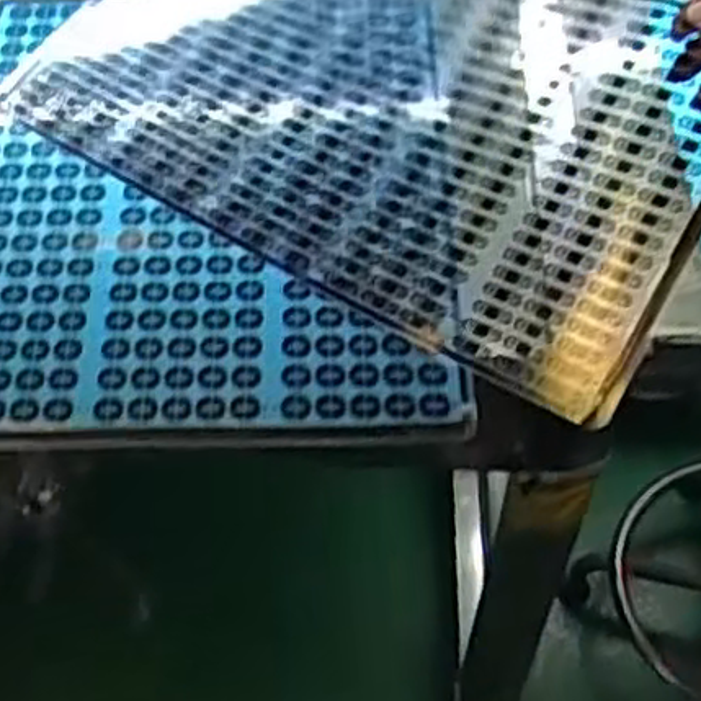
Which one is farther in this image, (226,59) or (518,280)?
(226,59)

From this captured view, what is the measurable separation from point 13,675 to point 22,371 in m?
0.643

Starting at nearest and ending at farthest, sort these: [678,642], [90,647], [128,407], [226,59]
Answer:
[128,407]
[226,59]
[90,647]
[678,642]

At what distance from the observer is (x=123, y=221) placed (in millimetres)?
751

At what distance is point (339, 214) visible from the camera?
741 mm

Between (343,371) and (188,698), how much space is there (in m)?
0.744

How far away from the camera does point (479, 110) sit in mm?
724

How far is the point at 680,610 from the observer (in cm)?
140.0

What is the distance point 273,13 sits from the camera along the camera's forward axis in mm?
841

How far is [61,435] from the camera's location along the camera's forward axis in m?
0.653

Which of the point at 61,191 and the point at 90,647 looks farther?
the point at 90,647

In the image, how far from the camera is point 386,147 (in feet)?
2.478

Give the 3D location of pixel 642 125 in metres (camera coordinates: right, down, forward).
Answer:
(0.172, -0.133, 0.670)

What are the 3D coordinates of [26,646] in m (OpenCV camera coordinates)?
(-0.350, 0.320, 1.210)

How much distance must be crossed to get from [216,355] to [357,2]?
332 millimetres

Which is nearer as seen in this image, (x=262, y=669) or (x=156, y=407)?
(x=156, y=407)

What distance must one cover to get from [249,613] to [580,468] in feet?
1.931

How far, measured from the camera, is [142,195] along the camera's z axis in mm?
764

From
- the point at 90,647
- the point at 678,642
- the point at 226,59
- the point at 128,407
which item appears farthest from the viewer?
the point at 678,642

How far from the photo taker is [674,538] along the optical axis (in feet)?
5.257

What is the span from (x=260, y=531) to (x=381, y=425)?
66.4cm

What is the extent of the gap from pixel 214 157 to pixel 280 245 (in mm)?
94

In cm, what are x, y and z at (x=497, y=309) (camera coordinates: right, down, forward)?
(8.7, -2.4, 67.5)
